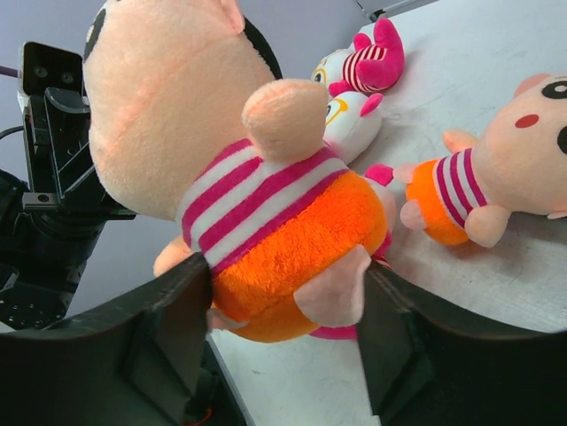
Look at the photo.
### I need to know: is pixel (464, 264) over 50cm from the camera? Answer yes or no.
No

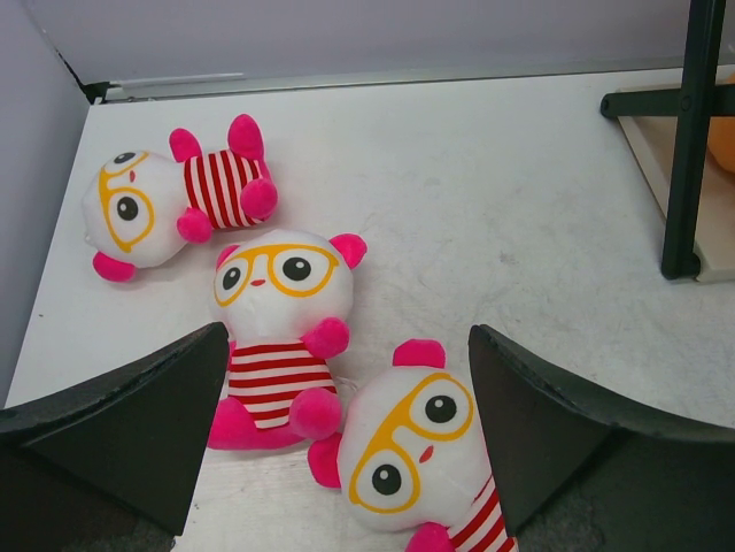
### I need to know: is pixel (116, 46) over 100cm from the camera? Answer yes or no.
No

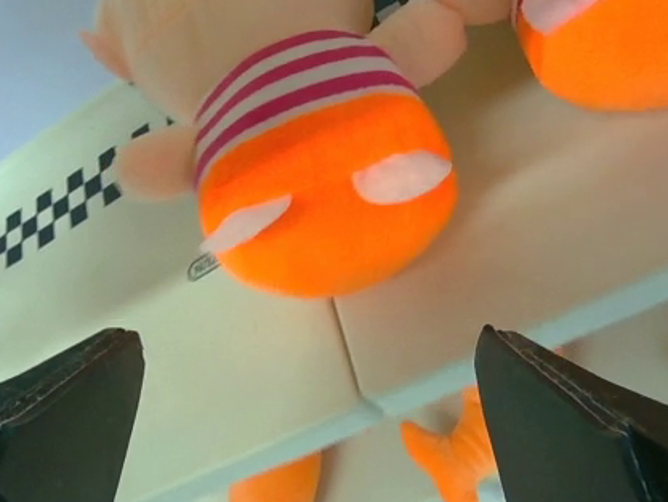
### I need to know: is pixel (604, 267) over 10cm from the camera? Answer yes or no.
Yes

